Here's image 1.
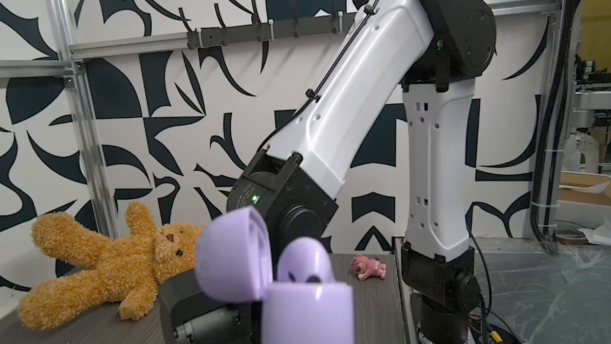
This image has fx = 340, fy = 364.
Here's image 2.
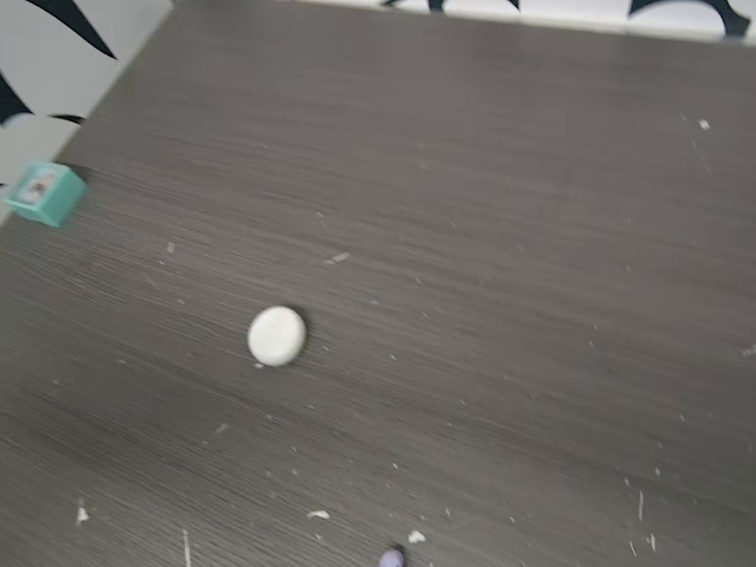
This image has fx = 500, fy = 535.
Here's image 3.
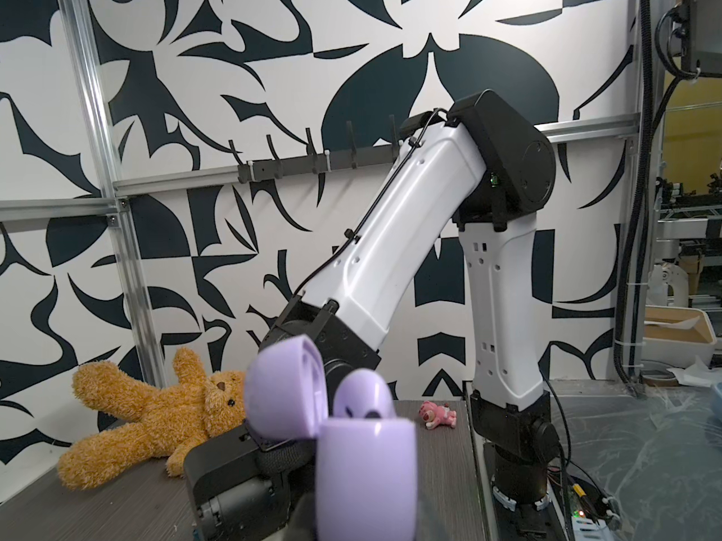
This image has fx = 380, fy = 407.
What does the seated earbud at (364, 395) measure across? 1.1 cm, roughly.
